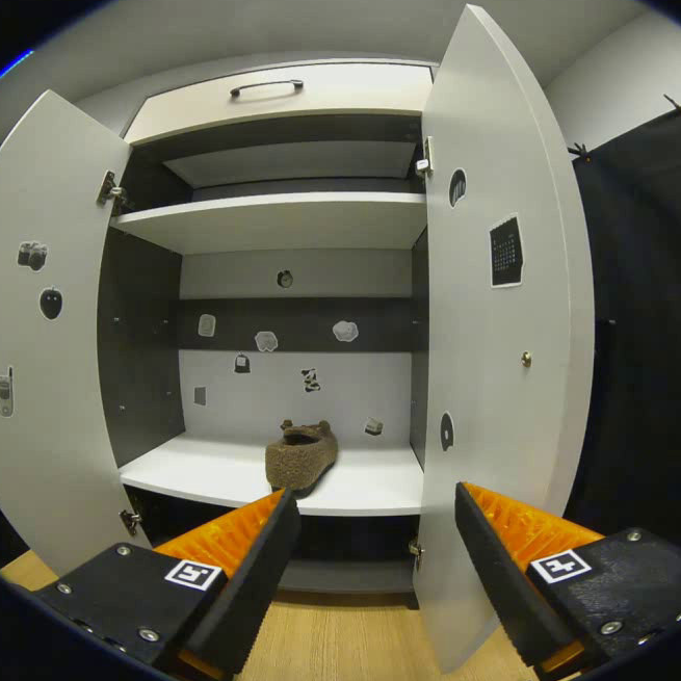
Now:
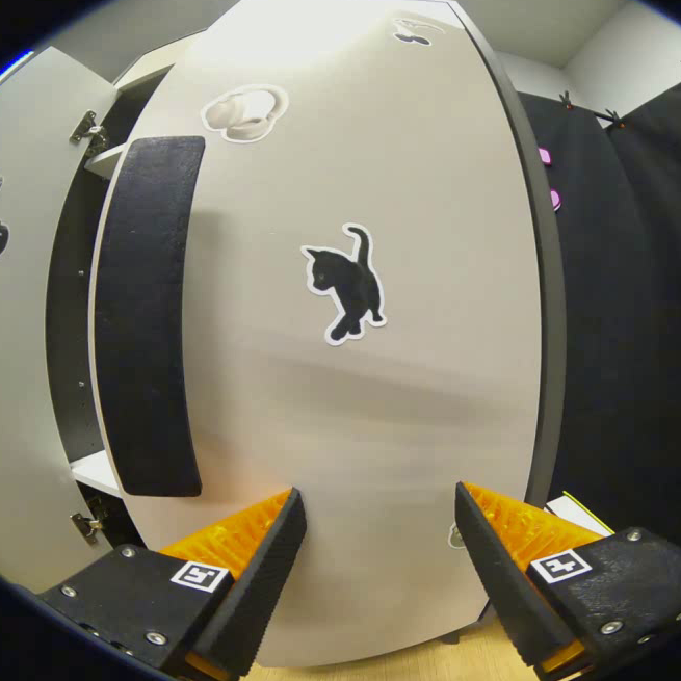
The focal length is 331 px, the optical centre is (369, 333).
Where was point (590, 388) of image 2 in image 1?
hidden
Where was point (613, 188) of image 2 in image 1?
hidden
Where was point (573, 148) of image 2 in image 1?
hidden
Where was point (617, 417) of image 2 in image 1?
hidden
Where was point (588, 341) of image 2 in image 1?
hidden
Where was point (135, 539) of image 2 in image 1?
[171, 530]
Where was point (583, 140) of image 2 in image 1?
hidden
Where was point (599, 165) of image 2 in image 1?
hidden
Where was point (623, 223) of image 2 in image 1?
hidden
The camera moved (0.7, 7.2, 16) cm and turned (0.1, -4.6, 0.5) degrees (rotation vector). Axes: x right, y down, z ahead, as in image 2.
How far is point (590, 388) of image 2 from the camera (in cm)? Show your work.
Same point in image 1: hidden, so can't triangulate
Depth by eye ≈ 61.7 cm
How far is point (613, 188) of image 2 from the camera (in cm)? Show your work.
Same point in image 1: hidden, so can't triangulate
Depth by eye ≈ 66.0 cm
